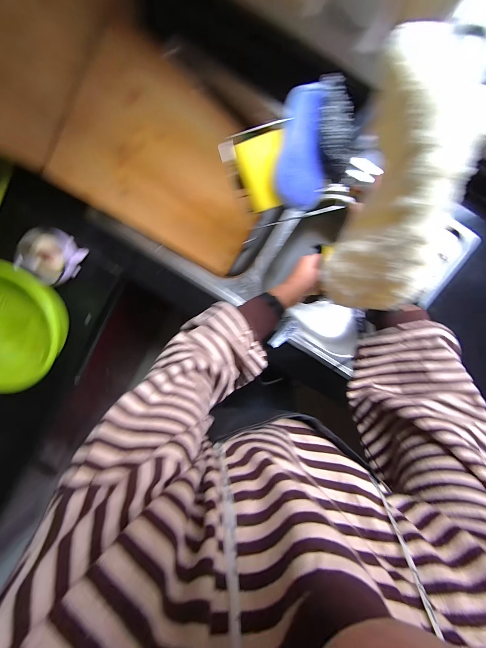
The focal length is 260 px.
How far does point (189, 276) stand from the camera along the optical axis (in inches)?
22.65

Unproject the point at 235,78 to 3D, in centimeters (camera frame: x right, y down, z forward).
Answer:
(-1.7, -52.9, 55.0)

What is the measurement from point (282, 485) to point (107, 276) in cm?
59.1

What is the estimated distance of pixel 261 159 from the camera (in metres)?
0.353

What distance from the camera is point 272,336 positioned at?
0.450m

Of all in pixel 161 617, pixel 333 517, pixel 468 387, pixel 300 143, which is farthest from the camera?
pixel 300 143

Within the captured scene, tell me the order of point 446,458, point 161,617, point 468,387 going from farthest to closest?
point 468,387
point 446,458
point 161,617

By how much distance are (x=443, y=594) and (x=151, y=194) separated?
70.9 centimetres

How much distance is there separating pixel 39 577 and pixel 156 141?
65.8 centimetres

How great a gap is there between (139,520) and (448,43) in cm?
68.3

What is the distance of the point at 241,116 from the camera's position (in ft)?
1.866

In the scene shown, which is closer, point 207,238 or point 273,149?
point 273,149

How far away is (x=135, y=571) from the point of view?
12.9 centimetres

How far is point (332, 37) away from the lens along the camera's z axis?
1.303ft

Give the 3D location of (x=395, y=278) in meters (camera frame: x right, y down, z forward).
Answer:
(0.148, -0.044, 0.248)

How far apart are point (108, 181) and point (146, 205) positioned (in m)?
0.081

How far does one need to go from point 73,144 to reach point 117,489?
60.9cm

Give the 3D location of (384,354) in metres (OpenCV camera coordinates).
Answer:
(0.208, 0.045, 0.374)

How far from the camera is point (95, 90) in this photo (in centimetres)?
47.0

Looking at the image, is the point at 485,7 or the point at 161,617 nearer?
the point at 161,617

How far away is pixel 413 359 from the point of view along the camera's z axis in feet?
1.168

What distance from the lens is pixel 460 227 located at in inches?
19.96

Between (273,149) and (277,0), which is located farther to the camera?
(277,0)
